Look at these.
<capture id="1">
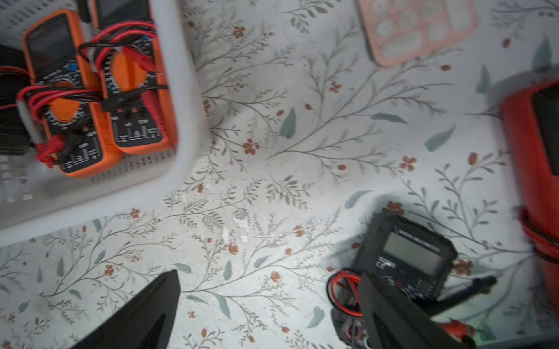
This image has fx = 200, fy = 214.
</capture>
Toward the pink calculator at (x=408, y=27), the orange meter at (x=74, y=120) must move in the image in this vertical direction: up.
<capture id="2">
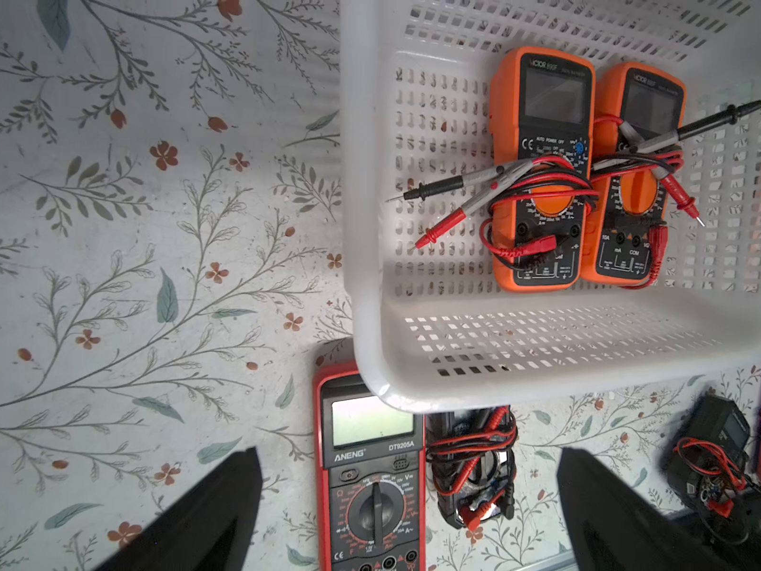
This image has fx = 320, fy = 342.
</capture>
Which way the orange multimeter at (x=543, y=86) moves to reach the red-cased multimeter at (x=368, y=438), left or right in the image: left.
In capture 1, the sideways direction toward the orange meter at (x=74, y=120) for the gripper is left.
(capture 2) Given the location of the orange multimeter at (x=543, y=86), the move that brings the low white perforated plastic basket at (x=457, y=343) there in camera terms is 6.7 cm to the right, 17.9 cm up and 1.6 cm forward.
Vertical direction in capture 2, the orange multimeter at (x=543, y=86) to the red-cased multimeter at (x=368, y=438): down.
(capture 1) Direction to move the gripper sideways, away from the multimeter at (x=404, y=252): left.
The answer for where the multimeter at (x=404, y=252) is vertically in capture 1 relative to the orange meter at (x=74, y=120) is down.
